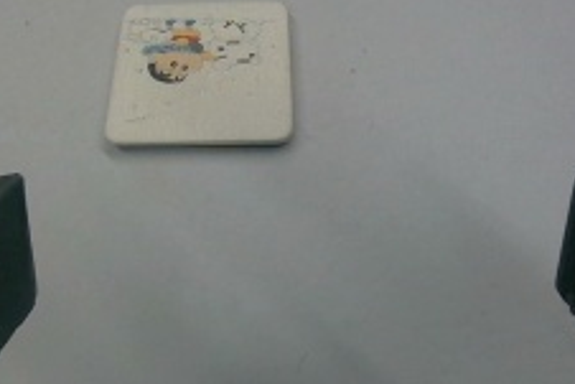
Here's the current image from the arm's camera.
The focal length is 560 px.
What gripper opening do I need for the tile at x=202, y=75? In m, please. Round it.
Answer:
Somewhere near 0.06m.
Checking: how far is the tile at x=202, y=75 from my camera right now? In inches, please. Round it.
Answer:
It's 7in away.
